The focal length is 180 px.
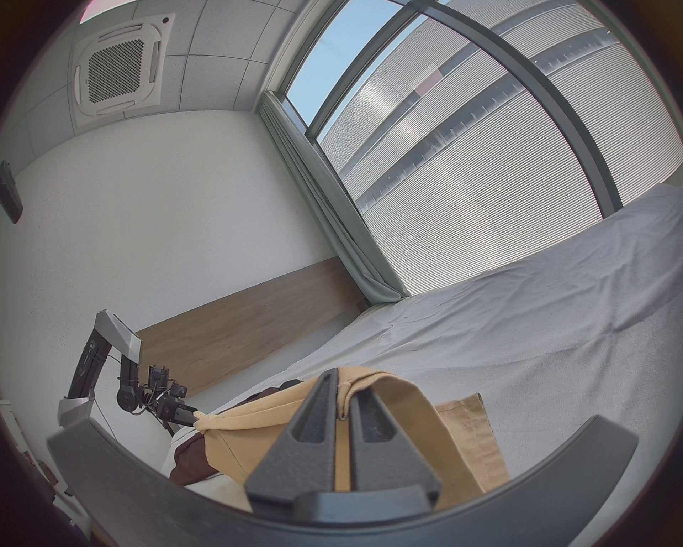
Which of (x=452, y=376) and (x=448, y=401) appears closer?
(x=448, y=401)

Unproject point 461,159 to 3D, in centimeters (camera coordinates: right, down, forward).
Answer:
(64.8, -60.9, 77.4)

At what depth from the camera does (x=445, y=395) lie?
0.890 feet

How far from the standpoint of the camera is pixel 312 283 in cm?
123.0

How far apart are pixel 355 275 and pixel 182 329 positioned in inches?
42.41

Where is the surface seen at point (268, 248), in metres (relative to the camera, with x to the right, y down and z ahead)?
(-0.474, -0.168, 1.181)

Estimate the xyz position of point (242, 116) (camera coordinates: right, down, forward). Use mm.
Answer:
(-1025, -1655, 1442)

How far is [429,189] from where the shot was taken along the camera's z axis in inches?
37.33

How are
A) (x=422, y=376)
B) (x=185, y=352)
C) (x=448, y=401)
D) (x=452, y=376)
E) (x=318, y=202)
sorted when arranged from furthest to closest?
(x=318, y=202) > (x=185, y=352) > (x=422, y=376) > (x=452, y=376) > (x=448, y=401)

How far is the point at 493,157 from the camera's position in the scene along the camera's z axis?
0.658m

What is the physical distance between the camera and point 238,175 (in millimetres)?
1224

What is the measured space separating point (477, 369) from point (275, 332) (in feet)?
3.122

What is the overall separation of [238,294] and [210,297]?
0.516 feet

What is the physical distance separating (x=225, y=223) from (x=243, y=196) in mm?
275

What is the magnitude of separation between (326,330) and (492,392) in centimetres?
101.7

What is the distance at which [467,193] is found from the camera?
2.665 ft

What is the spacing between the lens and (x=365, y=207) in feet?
4.225

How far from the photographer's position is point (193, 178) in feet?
3.299

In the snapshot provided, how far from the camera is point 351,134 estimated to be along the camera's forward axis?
1186 mm

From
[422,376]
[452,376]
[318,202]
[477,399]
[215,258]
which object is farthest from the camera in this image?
[318,202]

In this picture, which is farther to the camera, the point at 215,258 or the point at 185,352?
the point at 215,258

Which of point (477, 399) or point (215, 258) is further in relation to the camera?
point (215, 258)

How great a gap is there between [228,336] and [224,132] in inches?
68.33
